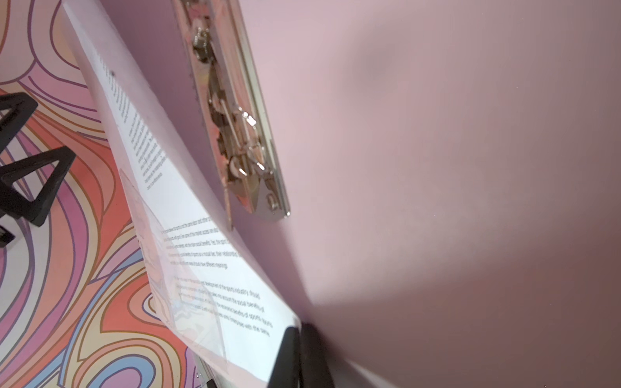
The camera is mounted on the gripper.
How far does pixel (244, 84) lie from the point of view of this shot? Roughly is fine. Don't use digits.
eight centimetres
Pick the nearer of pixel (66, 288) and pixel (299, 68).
pixel (299, 68)
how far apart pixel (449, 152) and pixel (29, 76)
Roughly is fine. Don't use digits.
sixty-four centimetres
